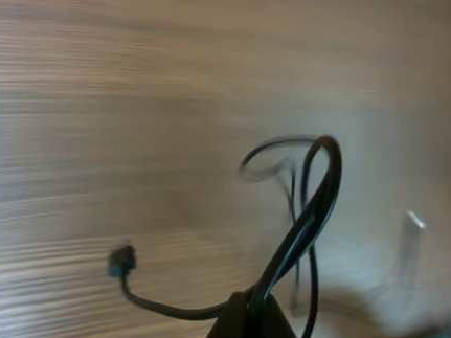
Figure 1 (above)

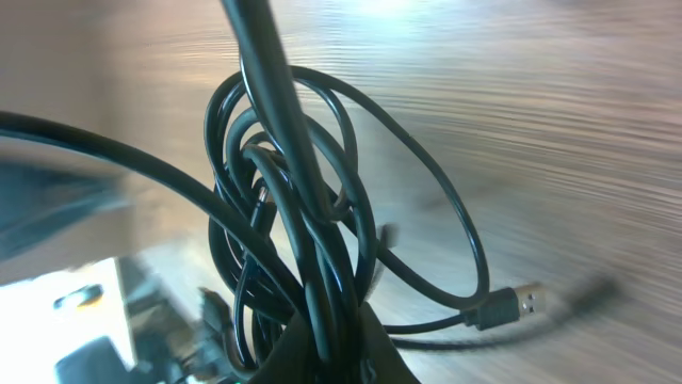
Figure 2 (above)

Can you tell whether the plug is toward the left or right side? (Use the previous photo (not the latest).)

Left

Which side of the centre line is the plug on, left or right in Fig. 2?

Right

